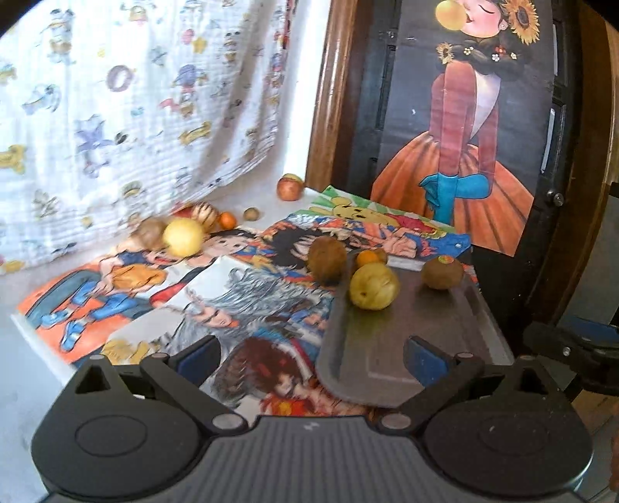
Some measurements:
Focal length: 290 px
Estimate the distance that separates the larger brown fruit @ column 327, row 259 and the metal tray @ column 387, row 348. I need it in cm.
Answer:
13.5 centimetres.
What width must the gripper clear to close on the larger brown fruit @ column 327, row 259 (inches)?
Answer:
2.0 inches.
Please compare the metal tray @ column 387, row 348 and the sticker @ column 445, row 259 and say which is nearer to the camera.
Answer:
The metal tray.
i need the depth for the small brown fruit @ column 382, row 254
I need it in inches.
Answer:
16.5 inches.
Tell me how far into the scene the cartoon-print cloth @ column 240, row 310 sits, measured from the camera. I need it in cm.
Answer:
28.4 centimetres.
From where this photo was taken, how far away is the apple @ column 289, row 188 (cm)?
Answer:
67.9 centimetres.
